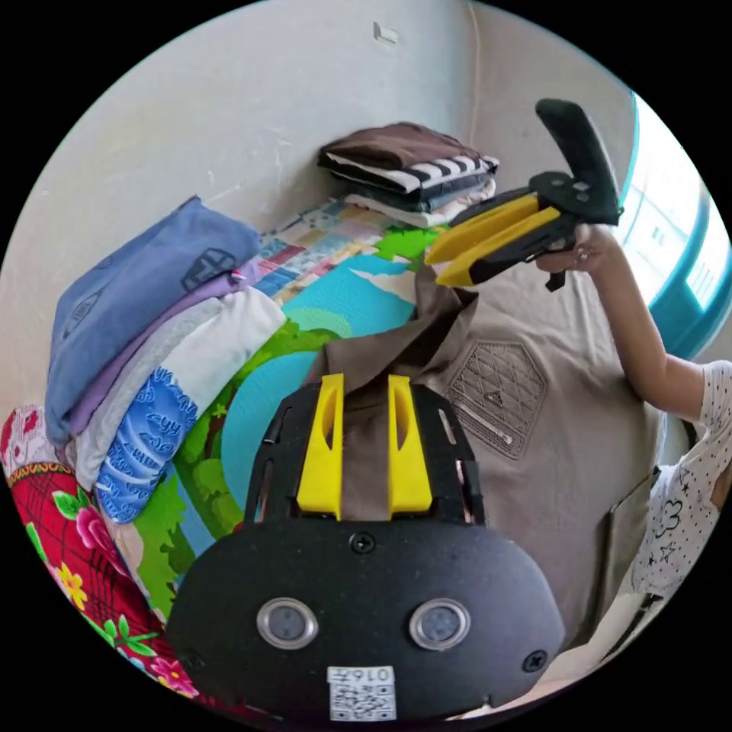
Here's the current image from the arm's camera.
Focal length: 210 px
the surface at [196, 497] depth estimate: 173 millimeters
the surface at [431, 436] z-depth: 82 millimeters
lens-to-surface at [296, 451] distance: 76 millimeters
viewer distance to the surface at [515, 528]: 142 millimeters
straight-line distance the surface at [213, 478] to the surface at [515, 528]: 318 millimeters
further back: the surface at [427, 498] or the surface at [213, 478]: the surface at [213, 478]
